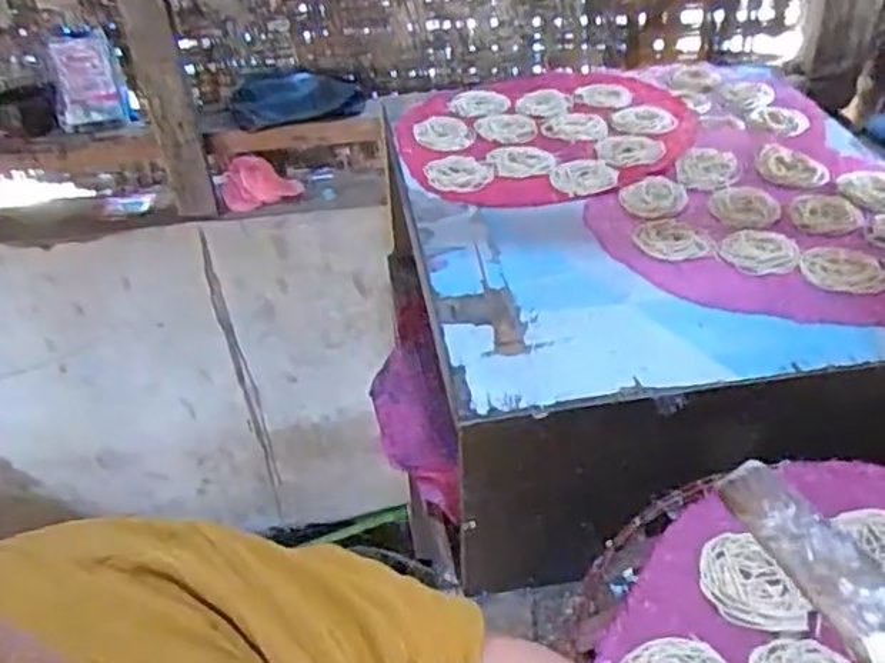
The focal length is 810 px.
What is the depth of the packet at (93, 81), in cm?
121.8
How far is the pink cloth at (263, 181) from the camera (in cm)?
129.3
